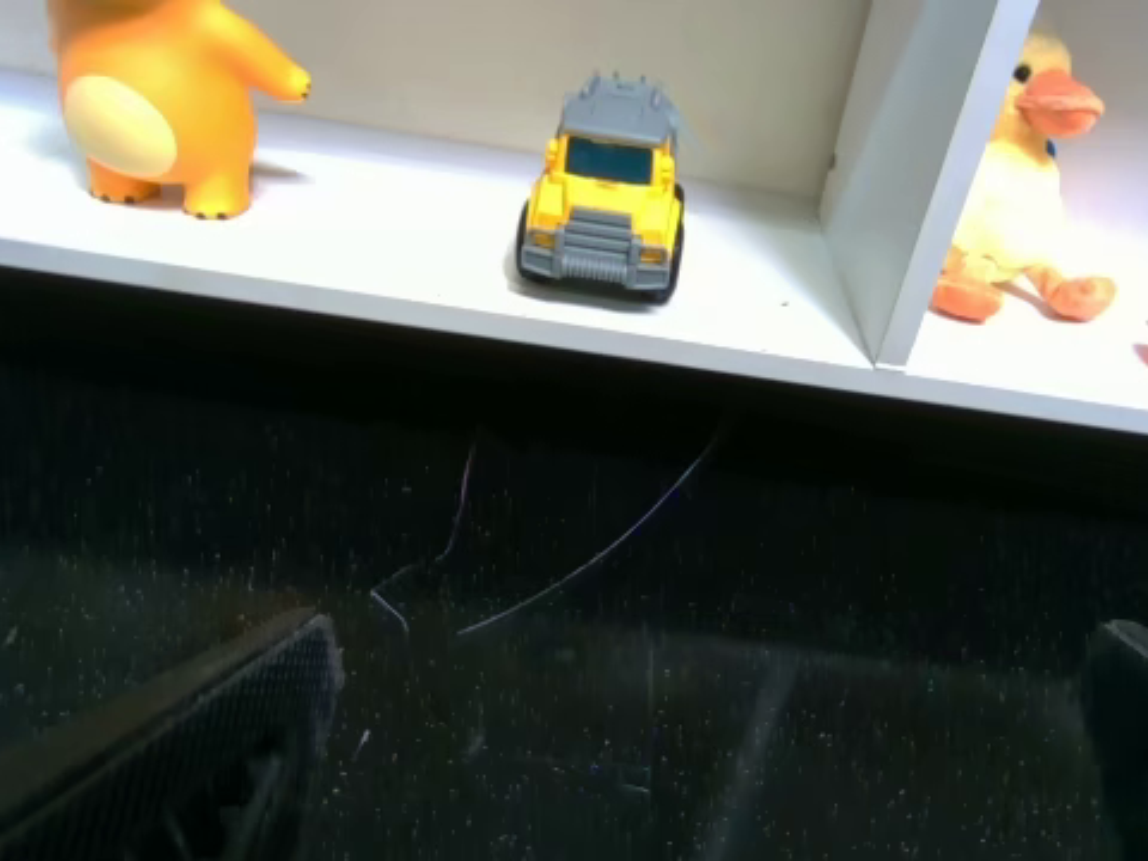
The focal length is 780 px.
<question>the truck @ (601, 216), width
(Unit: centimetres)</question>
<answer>~5.3 centimetres</answer>
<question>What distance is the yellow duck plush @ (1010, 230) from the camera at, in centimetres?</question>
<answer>~34.4 centimetres</answer>
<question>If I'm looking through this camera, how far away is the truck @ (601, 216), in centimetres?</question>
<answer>~27.9 centimetres</answer>
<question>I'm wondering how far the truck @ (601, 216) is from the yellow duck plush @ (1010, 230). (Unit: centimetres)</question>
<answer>~18.9 centimetres</answer>
